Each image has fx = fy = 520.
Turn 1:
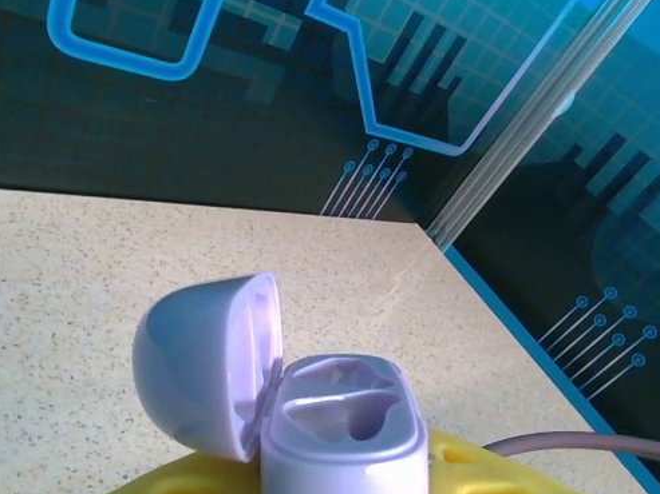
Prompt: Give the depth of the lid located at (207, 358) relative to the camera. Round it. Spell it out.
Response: six centimetres

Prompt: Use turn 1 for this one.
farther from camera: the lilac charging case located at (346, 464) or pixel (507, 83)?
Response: pixel (507, 83)

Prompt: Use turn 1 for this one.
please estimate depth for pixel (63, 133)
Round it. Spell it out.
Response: forty-nine centimetres

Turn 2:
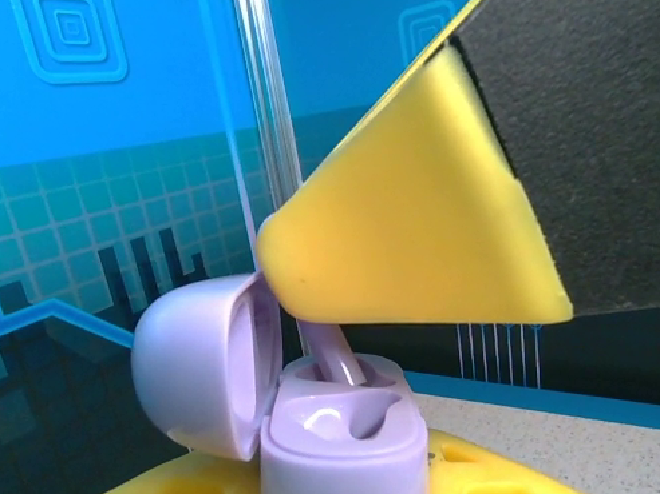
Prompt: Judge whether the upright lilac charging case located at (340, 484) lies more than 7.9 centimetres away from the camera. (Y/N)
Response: N

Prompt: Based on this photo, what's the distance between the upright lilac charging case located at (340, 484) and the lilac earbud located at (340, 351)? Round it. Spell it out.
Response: three centimetres

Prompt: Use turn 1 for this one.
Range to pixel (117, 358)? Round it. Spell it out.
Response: forty-one centimetres

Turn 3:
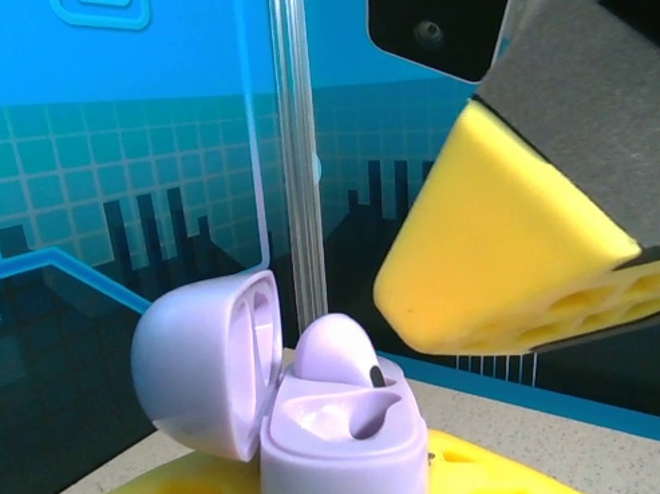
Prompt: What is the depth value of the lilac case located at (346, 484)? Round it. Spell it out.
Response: five centimetres

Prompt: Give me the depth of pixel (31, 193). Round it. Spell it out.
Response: fifty-two centimetres

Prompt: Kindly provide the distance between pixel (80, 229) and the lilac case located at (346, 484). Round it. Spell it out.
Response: fifty-eight centimetres

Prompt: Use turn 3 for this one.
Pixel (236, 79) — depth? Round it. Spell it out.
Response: seventy-two centimetres

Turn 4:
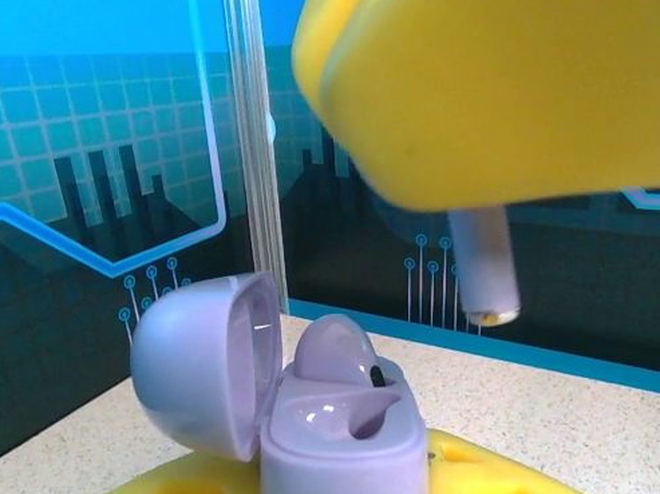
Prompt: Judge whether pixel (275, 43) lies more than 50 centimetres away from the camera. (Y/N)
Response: Y

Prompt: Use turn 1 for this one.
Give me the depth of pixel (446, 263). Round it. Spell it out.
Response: eighty-five centimetres

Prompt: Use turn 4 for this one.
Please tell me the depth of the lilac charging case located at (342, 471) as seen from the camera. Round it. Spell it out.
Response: five centimetres

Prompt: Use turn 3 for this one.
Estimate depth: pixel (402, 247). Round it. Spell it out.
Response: nine centimetres

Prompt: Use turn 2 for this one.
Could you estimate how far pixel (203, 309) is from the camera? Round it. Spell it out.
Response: six centimetres

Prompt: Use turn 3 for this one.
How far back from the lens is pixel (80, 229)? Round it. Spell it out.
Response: fifty-six centimetres

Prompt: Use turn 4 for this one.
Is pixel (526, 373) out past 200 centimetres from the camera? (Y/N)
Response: N

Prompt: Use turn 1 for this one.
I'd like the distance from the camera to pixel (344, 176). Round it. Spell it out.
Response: seventy-three centimetres

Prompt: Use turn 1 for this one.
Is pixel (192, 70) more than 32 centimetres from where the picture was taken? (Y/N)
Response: Y

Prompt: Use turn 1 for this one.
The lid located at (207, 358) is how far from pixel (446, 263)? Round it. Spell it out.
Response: eighty-two centimetres

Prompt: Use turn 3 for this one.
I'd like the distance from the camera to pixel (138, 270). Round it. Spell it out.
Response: sixty-two centimetres

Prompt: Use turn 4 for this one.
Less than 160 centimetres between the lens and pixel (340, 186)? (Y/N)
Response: Y

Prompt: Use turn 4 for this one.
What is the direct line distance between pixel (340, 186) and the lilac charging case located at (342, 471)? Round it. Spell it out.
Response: seventy-six centimetres

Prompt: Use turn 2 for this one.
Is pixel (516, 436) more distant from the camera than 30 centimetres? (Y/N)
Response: Y

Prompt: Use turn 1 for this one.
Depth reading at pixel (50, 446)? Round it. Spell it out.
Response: thirty-four centimetres

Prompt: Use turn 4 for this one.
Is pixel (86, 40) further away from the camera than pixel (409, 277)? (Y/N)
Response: N

